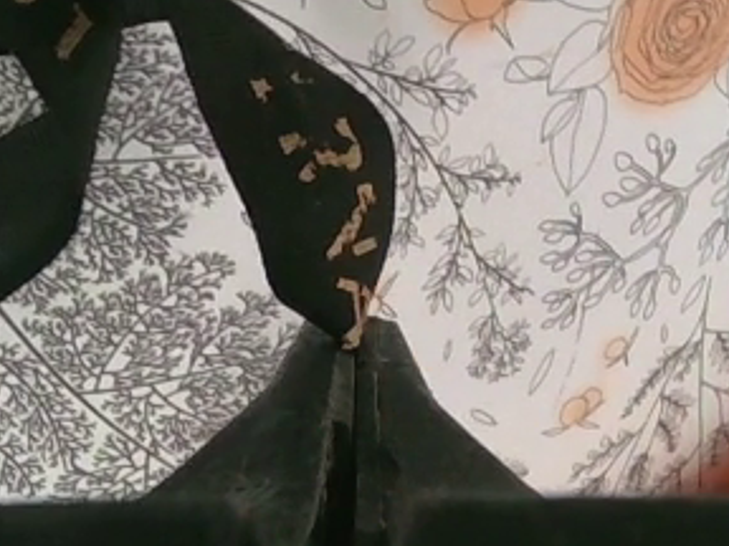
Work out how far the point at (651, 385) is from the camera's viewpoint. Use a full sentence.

The image puts the point at (651, 385) at a depth of 0.278 metres.

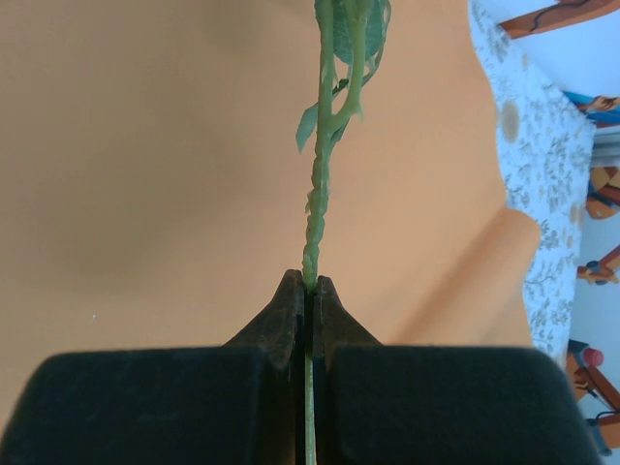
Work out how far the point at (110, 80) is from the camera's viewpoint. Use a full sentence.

The image puts the point at (110, 80) at a depth of 0.141 metres.

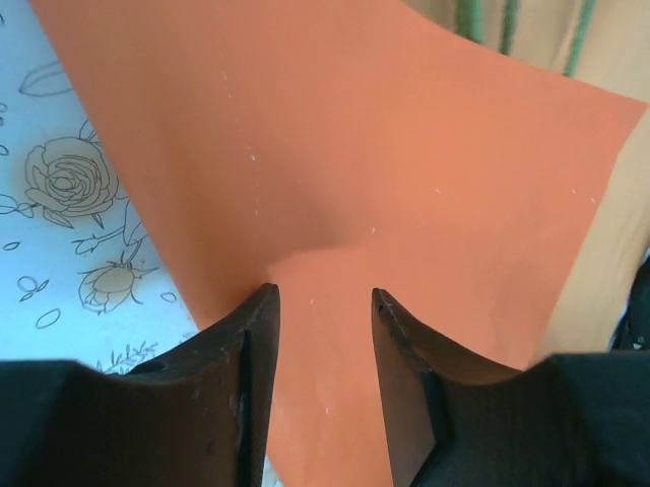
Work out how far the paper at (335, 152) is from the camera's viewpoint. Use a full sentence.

The image puts the paper at (335, 152) at a depth of 0.173 metres.

